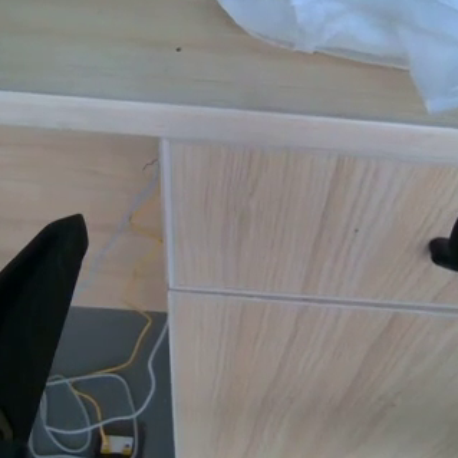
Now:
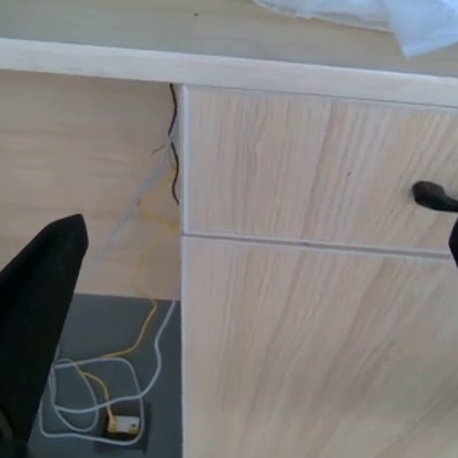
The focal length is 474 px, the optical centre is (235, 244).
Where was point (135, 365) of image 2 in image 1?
[129, 382]
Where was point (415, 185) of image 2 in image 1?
[432, 242]
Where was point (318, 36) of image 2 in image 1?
[321, 77]
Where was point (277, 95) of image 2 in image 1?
[274, 148]
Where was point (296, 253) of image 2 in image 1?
[296, 308]
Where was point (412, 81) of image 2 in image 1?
[434, 133]
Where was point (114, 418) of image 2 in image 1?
[107, 439]
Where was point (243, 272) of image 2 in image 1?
[236, 325]
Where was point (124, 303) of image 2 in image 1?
[118, 316]
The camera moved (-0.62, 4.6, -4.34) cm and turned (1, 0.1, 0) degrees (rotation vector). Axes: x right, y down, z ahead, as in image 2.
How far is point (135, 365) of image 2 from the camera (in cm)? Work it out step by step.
In image 1: (129, 382)
Lens distortion: small
Corrected for the turn = (129, 382) rotated by (-1, -0.1, 0) degrees = (128, 391)
Shift in y = 391 - 365 = 26 px
Pixels from centre = 391 - 244 = 147 px
Depth = (focal length * move down - pixels from centre * move ahead) / shift = (474 * 4.6 - 147 * (-4.34)) / 26 = (2180.4 - (-637.98)) / 26 = 2818.38 / 26 = 108.4 cm
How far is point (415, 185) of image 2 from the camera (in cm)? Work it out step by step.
In image 1: (432, 242)
Lens distortion: small
Corrected for the turn = (432, 242) rotated by (-1, -0.1, 0) degrees = (431, 250)
Shift in y = 250 - 185 = 65 px
Pixels from centre = 250 - 244 = 6 px
Depth = (focal length * move down - pixels from centre * move ahead) / shift = (474 * 4.6 - 6 * (-4.34)) / 65 = (2180.4 - (-26.04)) / 65 = 2206.44 / 65 = 33.9 cm
